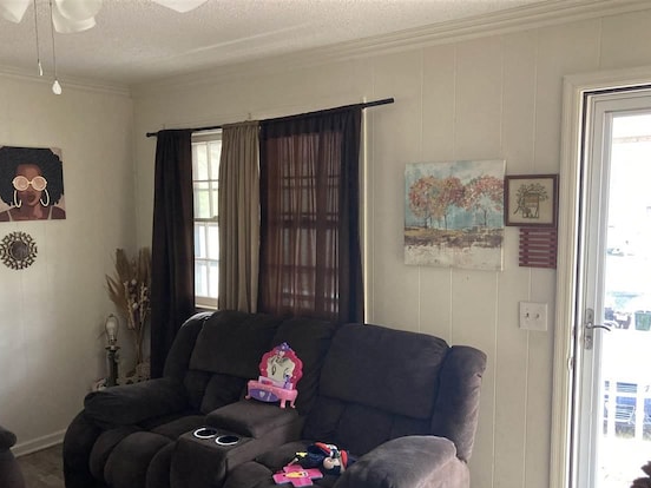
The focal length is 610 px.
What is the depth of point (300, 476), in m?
2.498
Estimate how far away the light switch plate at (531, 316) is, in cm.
280.3
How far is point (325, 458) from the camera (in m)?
2.617
